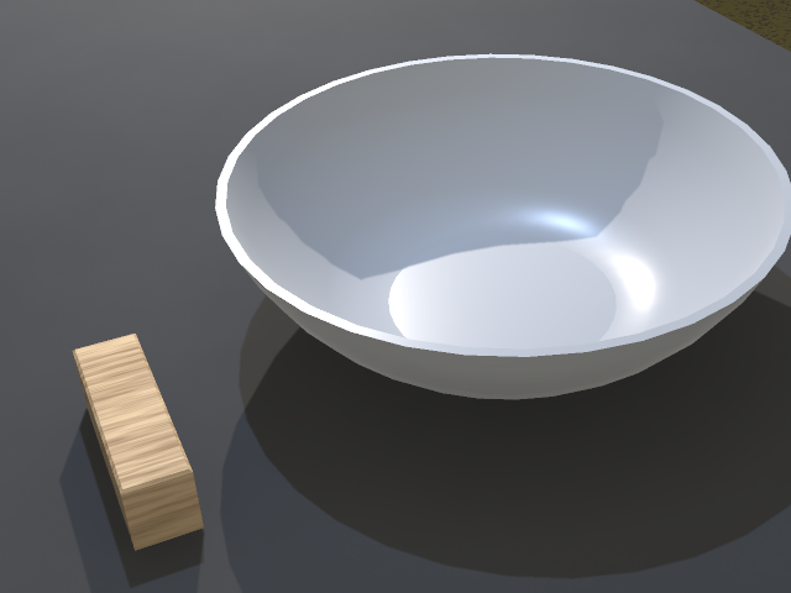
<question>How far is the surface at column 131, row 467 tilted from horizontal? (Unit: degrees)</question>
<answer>0</answer>
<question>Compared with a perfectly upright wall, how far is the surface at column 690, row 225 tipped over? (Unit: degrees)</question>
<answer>43</answer>
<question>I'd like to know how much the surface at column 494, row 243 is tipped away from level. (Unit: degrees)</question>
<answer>0</answer>
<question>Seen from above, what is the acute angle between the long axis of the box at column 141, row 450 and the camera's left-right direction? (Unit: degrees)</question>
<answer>67</answer>
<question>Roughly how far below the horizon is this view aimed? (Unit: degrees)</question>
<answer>36</answer>
